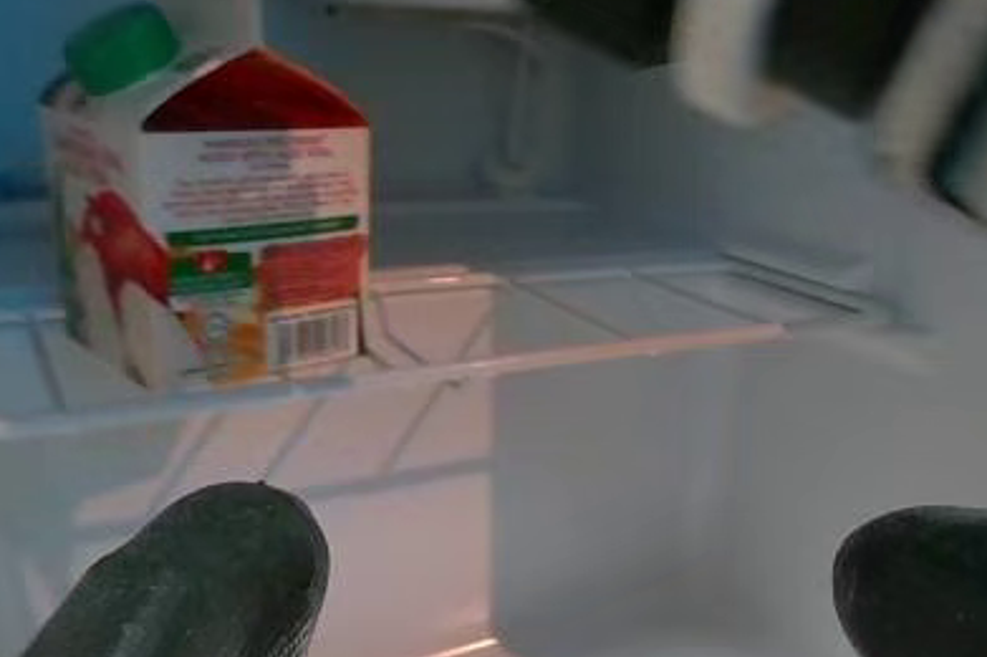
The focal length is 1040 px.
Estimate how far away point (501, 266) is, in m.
0.45
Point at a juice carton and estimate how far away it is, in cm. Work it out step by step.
Location: (210, 218)
Opposite edges: (198, 54), (228, 381)
Span in the image = √((228 − 198)² + (381 − 54)²) = 328 px
True span ≈ 8.8 cm
Depth = focal length × true span / span in the image = 1040 × 8.8 / 328 = 27.9 cm
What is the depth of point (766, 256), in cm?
46.4
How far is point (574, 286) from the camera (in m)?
0.45
